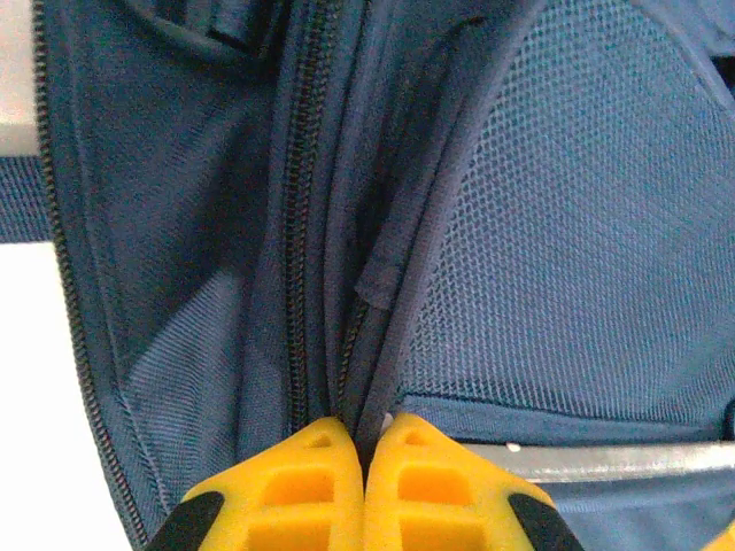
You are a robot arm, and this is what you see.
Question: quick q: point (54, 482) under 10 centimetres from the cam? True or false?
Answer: false

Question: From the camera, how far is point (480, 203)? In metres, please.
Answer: About 0.090 metres from the camera.

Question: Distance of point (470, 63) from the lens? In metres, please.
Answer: Roughly 0.082 metres.

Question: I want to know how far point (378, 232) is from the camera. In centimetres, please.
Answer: The depth is 9.1 centimetres.

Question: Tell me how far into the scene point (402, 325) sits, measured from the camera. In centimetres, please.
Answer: The camera is 8.5 centimetres from point (402, 325).

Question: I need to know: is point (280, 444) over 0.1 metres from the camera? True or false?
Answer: false

